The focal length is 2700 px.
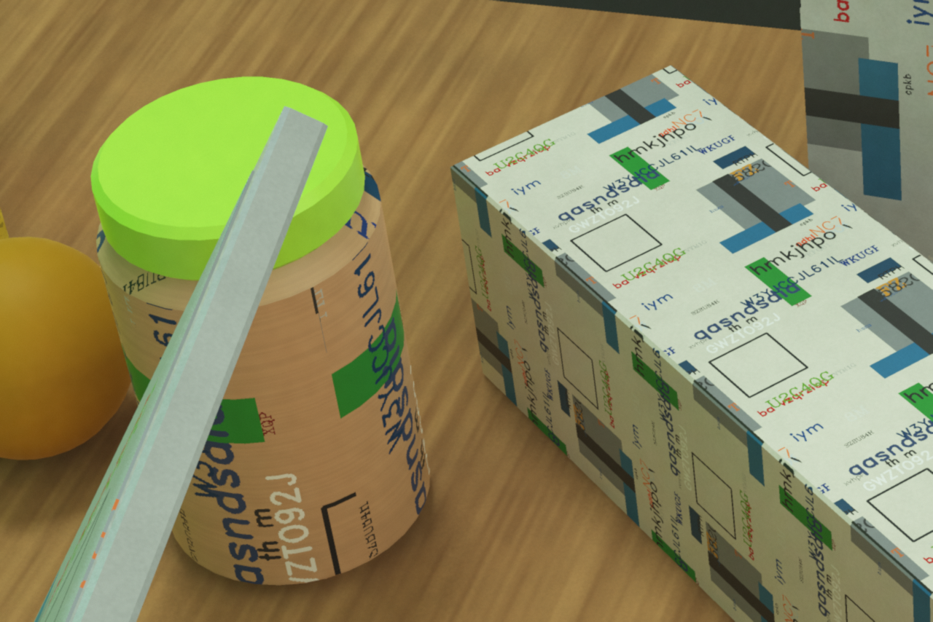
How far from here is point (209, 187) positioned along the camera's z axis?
59.1 centimetres

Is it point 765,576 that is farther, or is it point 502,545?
point 502,545

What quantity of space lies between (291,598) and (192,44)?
250mm

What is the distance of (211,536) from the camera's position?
25.16 inches

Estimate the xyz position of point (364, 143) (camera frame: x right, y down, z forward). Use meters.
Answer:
(-0.030, -0.049, 0.789)

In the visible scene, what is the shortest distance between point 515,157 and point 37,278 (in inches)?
4.79

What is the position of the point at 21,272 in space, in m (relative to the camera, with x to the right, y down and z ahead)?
(-0.110, -0.010, 0.667)

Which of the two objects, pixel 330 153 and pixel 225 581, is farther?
pixel 225 581

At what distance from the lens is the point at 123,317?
60.8cm

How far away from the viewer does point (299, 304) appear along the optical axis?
59.2 centimetres

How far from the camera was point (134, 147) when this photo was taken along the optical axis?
0.606 metres

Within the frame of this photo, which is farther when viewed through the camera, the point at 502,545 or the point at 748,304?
the point at 502,545

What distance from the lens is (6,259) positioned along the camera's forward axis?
2.199ft

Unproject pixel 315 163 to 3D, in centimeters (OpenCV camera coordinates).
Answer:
(-3.3, -3.2, 59.3)

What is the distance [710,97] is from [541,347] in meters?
0.075

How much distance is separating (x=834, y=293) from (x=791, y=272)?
13 millimetres

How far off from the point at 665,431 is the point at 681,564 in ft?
0.135

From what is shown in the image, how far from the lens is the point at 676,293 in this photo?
0.609 meters

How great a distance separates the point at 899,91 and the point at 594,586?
13.8cm

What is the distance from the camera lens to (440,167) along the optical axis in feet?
2.542

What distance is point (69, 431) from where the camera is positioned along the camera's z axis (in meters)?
0.674
